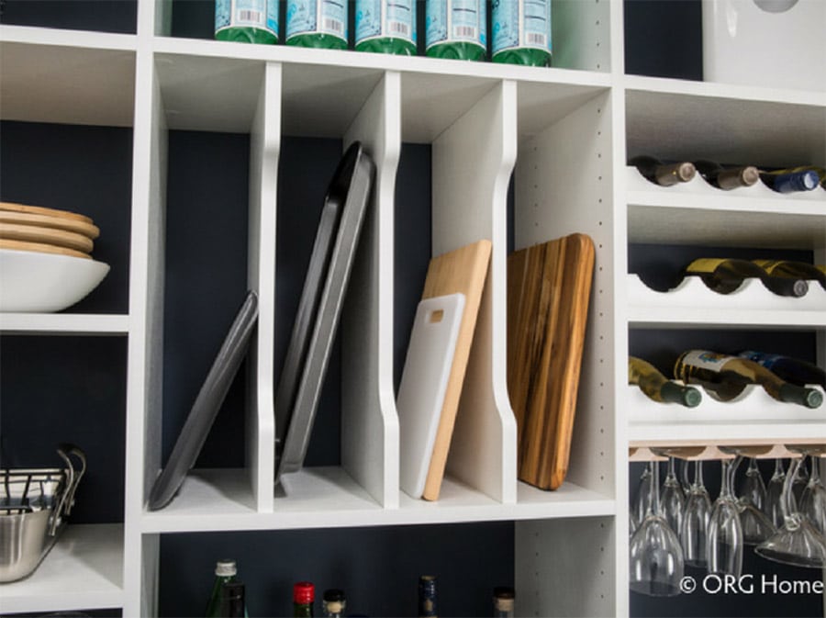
Input: Next, the distance between the wine glass located at column 655, row 551 and the white vertical divider located at column 264, row 283. No need to be exact.
Output: 2 feet.
Input: Are the camera and the white shelf board located at column 351, row 503 separated by more than 3 feet?
Output: Yes.
Input: Determine whether the white vertical divider located at column 264, row 283 or point column 91, row 186 is closer to the camera.
Output: The white vertical divider located at column 264, row 283.
Input: Distance of the glass bottle located at column 660, row 384 from the lens? No need to be exact.
Output: 6 feet.
Input: Please report the distance between the lens and point column 637, row 443. No need to be exact.
Output: 5 feet.
Input: I'm trying to figure out if the cutting board located at column 471, row 286 or the wine bottle located at column 740, row 272 is closer to the camera. Which?
Output: The cutting board.
Input: In terms of distance to the camera, which is greater: point column 289, row 242 or point column 505, row 79?
Output: Point column 289, row 242.
